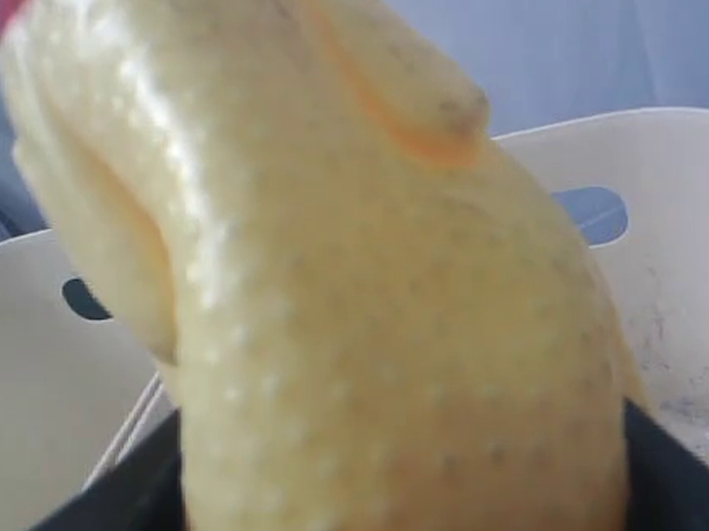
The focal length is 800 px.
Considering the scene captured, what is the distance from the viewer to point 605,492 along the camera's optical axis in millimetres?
87

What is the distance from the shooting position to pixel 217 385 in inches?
3.26

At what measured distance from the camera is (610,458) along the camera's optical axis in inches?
3.49

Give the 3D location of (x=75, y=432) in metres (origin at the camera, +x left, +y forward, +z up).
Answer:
(0.140, 0.420, -0.084)

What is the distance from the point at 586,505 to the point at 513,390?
1.3cm

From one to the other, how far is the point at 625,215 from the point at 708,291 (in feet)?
0.140

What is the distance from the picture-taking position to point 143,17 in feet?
0.303

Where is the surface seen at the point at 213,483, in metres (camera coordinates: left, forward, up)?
(0.014, 0.082, -0.022)

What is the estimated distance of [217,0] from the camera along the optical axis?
93 mm

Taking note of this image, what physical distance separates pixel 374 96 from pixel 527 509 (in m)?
0.050

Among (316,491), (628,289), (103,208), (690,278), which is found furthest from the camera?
(628,289)

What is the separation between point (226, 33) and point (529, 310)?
0.046 m

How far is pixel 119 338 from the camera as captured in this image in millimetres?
396

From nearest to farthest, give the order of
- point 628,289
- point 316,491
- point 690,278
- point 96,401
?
point 316,491, point 690,278, point 628,289, point 96,401

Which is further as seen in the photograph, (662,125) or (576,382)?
(662,125)

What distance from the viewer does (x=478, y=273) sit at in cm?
8.8

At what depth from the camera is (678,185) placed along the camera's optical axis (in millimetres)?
260

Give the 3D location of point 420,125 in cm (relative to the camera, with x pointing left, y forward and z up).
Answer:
(-0.8, 9.6, 1.7)

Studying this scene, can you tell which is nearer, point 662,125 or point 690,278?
point 662,125

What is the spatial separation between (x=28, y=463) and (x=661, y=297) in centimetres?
30.4

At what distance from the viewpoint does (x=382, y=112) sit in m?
0.096

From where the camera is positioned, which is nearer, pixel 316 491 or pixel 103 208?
pixel 316 491

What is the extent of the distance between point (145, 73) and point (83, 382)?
0.351m
